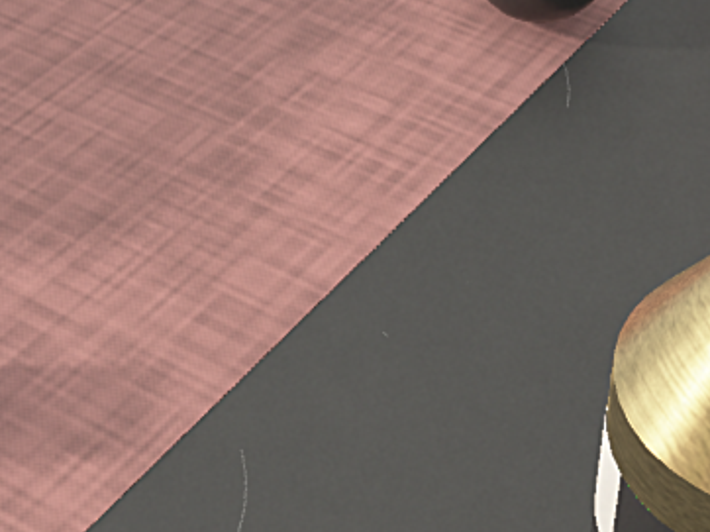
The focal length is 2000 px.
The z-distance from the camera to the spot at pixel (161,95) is 51.5 centimetres.
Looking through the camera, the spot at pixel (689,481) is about 30.3 centimetres away.
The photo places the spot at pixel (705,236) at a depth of 47.6 centimetres.
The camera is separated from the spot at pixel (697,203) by 48.5 centimetres.
